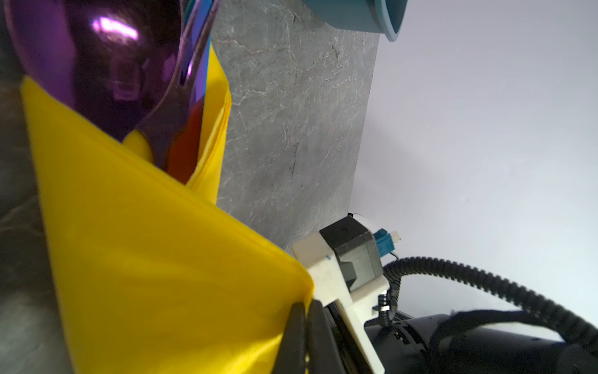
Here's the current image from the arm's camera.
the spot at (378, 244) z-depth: 14.0 centimetres
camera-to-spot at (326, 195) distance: 35.5 centimetres
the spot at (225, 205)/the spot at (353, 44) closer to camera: The spot at (225, 205)
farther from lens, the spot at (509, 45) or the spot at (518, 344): The spot at (509, 45)
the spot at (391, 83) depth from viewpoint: 52.3 centimetres
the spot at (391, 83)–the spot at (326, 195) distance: 34.1 centimetres
